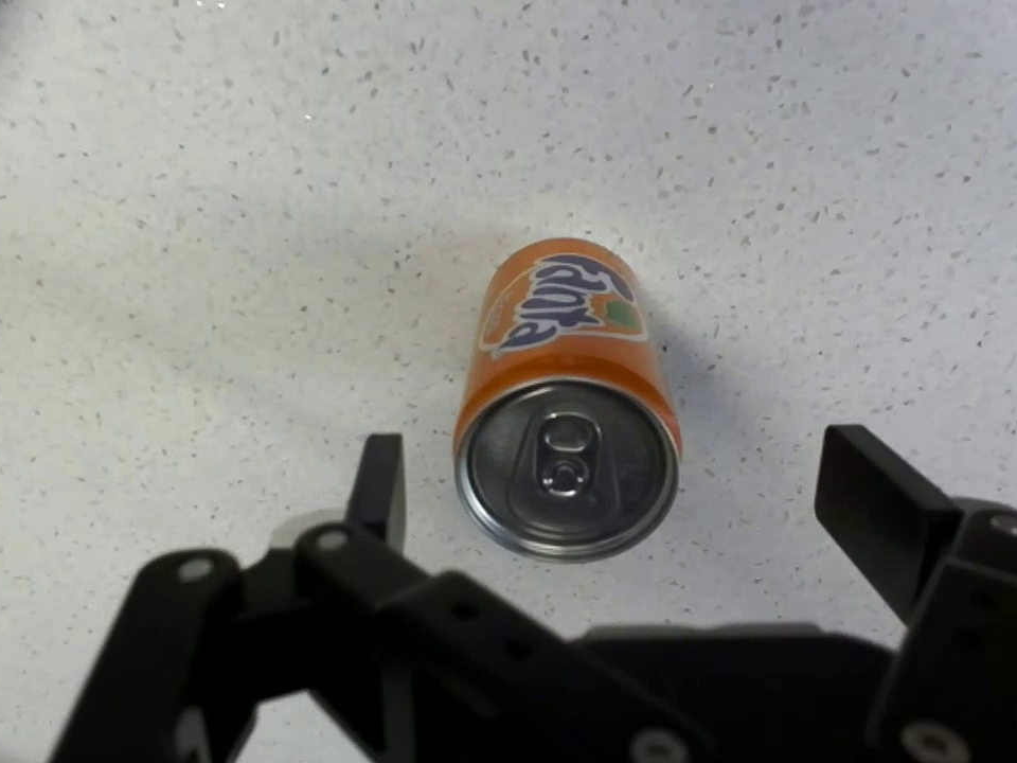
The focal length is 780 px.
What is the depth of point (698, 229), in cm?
25.9
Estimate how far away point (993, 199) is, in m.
0.245
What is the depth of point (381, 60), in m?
0.246
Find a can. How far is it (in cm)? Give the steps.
Position in the image: (566, 425)
Edge pixels: (467, 380), (678, 422)
Size in the image = sqrt((678 - 467)^2 + (422 - 380)^2) = 215 px
Physical size: about 5.2 cm
Distance from the camera = focal length * physical size / size in the image = 780 * 5.2 / 215 = 18.9 cm
